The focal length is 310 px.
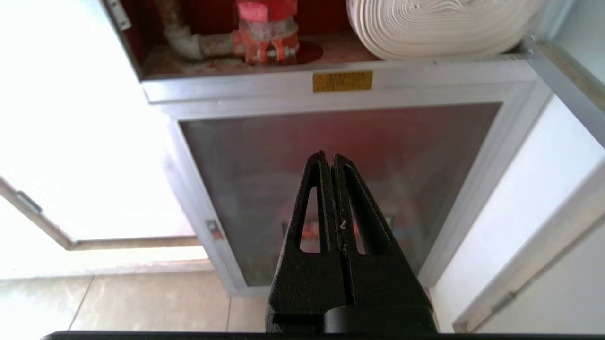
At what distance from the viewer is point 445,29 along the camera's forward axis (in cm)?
45.3

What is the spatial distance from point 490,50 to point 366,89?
20.2 centimetres

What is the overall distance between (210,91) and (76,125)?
0.52 meters

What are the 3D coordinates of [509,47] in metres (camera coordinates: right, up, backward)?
(0.318, 0.189, -0.468)

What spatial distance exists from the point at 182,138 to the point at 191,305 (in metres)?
0.89

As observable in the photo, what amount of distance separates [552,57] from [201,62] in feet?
1.71

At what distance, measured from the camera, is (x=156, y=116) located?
0.51 m

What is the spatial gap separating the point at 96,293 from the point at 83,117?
828 mm

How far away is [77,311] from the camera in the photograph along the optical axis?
116.7 cm

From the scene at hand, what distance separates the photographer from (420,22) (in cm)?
44.7

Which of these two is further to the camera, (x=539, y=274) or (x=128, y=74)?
(x=539, y=274)

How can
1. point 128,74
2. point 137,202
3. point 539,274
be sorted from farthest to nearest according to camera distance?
point 137,202
point 539,274
point 128,74

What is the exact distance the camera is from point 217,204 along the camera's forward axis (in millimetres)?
680

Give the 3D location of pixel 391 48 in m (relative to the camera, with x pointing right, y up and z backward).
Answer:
(0.135, 0.186, -0.466)

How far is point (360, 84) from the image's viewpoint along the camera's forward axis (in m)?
0.47

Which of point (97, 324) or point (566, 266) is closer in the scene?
point (566, 266)

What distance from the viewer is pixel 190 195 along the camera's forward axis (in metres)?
0.65

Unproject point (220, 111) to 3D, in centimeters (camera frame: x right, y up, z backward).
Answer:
(-13.9, 9.8, -50.5)

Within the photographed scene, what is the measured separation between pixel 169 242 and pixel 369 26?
41.13 inches

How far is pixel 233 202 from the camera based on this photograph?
2.220 feet

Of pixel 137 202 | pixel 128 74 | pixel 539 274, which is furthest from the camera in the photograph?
pixel 137 202

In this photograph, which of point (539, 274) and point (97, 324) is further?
point (97, 324)

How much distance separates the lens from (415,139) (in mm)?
561
